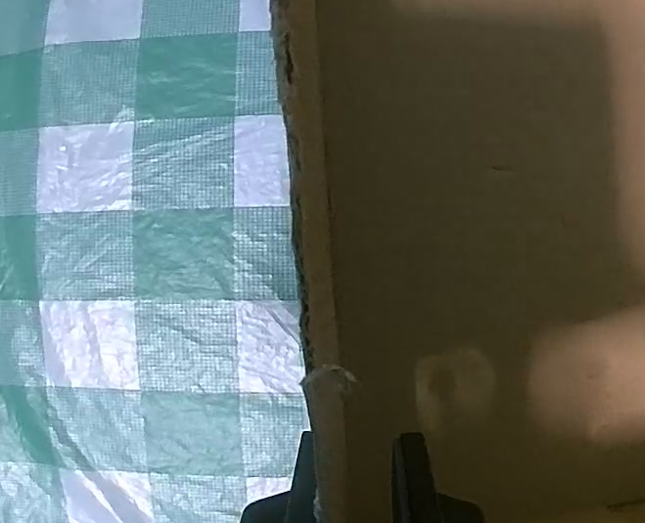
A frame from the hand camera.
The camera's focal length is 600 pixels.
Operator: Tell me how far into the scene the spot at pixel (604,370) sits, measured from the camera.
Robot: The depth is 186 mm.
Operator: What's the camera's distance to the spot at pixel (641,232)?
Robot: It's about 185 mm away.
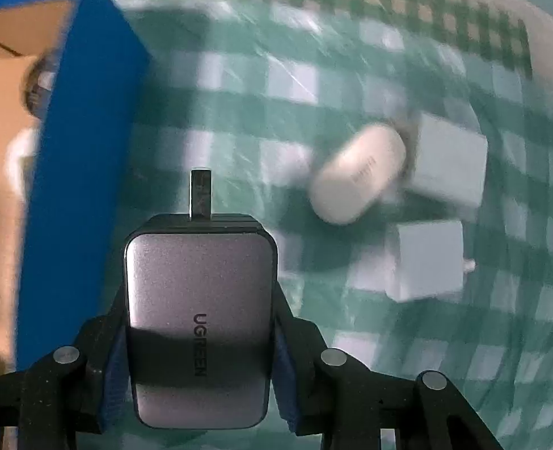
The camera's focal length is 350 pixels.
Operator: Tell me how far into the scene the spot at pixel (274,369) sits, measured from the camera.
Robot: The depth is 95 mm.
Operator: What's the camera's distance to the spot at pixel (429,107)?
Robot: It's about 238 mm away.
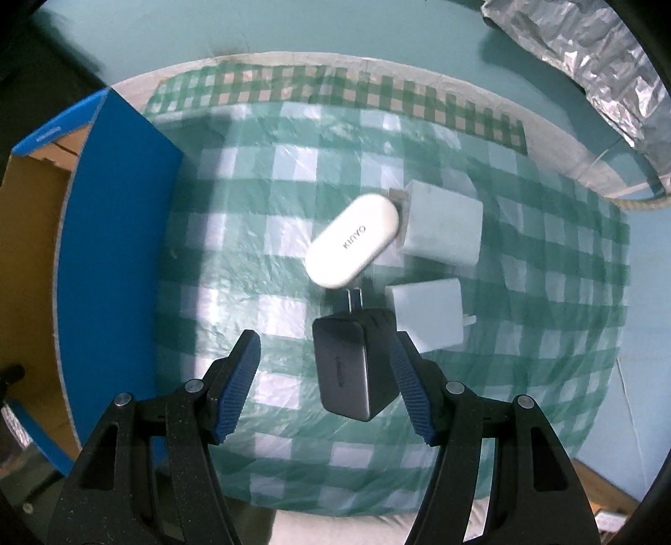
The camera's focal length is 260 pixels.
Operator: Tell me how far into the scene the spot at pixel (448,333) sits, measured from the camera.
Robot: The depth is 160 mm.
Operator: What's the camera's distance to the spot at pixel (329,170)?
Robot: It's about 193 mm away.
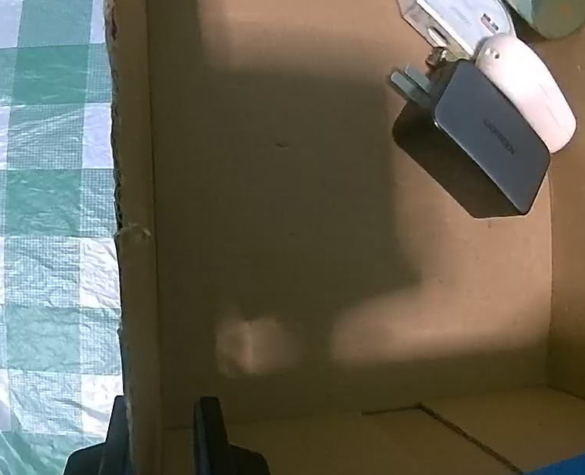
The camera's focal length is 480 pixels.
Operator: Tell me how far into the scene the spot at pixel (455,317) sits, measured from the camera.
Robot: The depth is 227 mm.
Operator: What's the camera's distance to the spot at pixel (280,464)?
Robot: It's about 162 mm away.
